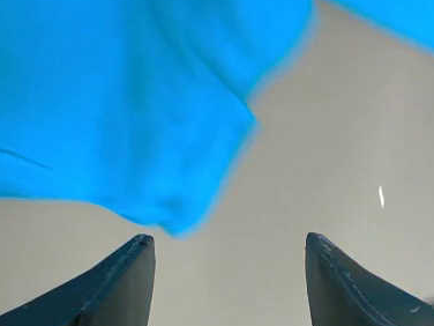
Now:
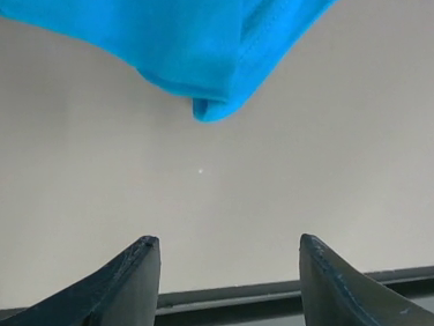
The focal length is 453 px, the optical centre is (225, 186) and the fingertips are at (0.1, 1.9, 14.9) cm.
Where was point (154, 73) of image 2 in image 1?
[127, 214]
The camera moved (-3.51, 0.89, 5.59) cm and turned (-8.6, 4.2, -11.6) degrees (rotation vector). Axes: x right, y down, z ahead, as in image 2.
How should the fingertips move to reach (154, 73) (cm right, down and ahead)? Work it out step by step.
Match in image 1: (127, 214)
Lens distortion: small
With the camera's turn undone = (127, 214) rotated by (8.6, -4.2, 11.6) degrees = (94, 122)
Disparity in x = 94 - 154 = -60 px
Pixels from centre = 94 - 225 = -131 px
Depth = (focal length · move right - pixels from centre · move ahead) / disparity = (453 · (-3.51) - (-131) · 5.59) / (-60) = (-1590.03 - (-732.29)) / (-60) = -857.74 / (-60) = 14.3 cm
Right of the camera = (x - centre x) · depth / focal length = (154 - 225) · 14.3 / 453 = -2.2 cm
Down from the camera = (y - centre y) · depth / focal length = (73 - 186) · 14.3 / 453 = -3.6 cm
Offset = (right, down, depth) - fingertips = (-2.2, -3.6, 14.3) - (0.1, 1.9, 14.9) = (-2.3, -5.5, -0.6) cm
Between the fingers? no
